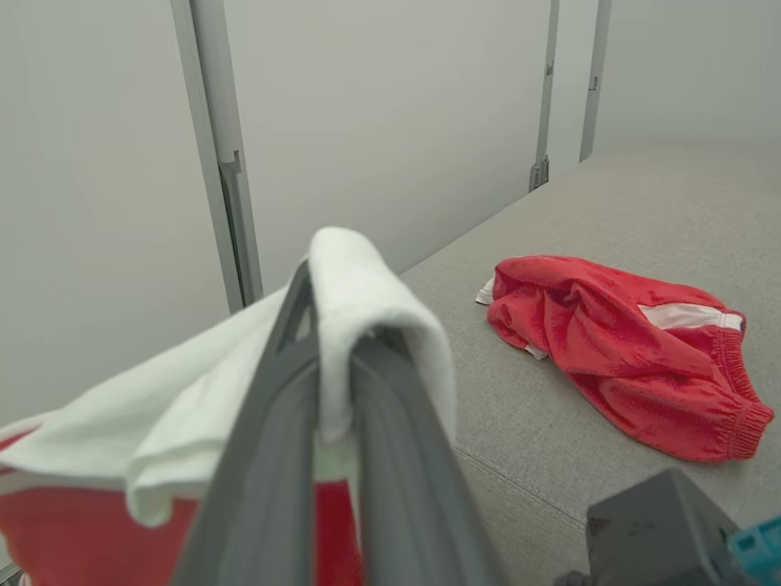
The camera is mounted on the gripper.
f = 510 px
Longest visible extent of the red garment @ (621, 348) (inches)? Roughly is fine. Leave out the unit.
10

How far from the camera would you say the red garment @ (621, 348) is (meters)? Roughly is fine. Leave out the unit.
0.41

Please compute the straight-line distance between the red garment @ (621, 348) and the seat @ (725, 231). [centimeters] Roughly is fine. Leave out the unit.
44

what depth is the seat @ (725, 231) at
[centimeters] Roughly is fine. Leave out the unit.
70

